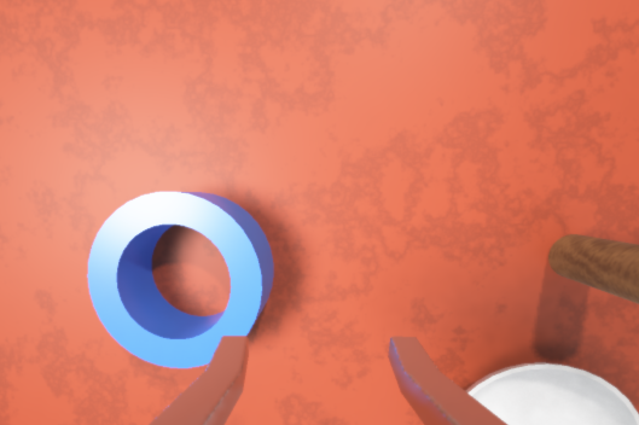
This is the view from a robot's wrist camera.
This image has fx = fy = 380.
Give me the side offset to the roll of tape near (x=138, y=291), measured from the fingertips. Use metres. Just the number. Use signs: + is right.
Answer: -0.119
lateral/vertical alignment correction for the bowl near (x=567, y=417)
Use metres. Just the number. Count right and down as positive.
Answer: (+0.188, +0.133)
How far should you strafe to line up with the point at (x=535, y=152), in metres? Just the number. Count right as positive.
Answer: +0.153
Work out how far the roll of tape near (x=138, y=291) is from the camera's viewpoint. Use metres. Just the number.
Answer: 0.270
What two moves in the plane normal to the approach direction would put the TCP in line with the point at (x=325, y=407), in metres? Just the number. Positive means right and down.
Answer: (+0.016, +0.144)
